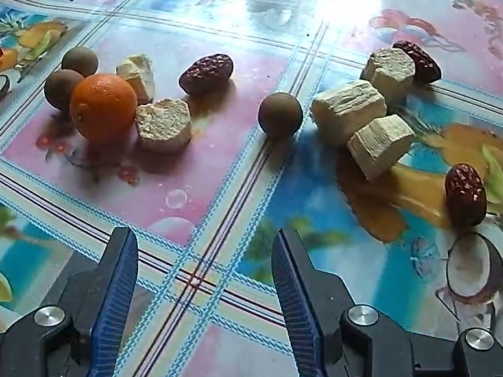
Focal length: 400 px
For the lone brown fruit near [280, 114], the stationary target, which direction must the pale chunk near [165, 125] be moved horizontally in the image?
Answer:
right
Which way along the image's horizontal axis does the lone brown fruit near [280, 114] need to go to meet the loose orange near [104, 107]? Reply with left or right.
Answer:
left
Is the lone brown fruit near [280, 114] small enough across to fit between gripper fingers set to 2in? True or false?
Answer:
true
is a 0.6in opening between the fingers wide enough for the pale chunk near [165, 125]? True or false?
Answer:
false
